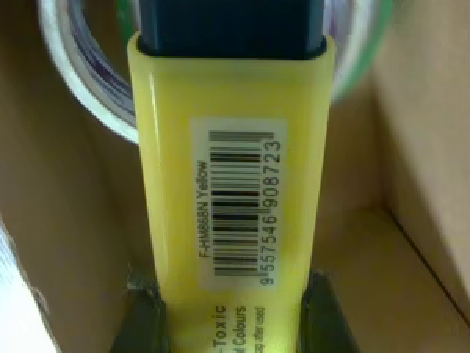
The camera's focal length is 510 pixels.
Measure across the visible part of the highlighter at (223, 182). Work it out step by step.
Real size ≈ 2.4 cm
Opposite edges: (144, 182), (318, 182)
Size in pixels = 318 - 144 = 174 px
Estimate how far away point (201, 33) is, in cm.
6.2
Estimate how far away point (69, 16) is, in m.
0.156
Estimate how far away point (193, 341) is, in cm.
6.8
